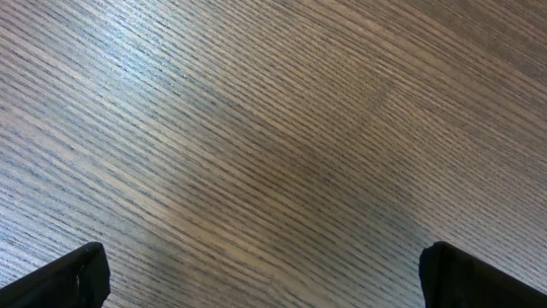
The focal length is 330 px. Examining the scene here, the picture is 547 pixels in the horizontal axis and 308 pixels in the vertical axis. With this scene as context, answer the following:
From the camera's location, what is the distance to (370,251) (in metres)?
0.141

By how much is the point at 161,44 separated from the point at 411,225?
0.422 ft

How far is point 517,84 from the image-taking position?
146mm

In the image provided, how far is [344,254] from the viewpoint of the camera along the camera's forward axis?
140 millimetres

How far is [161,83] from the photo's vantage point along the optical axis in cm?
12.9

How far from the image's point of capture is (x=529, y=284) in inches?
5.94

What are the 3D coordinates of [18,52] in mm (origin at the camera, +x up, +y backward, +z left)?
(39, -123, 98)

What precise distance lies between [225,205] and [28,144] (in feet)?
0.259

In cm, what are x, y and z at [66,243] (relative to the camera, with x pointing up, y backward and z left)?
(-3.5, -12.8, 8.1)

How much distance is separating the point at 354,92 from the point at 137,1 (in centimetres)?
9.5

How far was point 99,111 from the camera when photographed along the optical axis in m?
0.127

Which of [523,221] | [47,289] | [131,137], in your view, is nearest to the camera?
[47,289]

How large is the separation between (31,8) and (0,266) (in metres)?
0.100

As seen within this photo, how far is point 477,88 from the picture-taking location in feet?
0.471

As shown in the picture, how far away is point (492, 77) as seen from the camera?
0.473ft

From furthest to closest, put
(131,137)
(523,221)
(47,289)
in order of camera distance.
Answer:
(523,221), (131,137), (47,289)

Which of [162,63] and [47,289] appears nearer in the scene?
[47,289]

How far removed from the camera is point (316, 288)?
0.139m

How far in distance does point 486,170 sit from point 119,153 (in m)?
0.157

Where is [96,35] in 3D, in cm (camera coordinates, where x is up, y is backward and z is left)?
(4.6, -12.5, 6.9)

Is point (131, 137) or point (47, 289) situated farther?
point (131, 137)
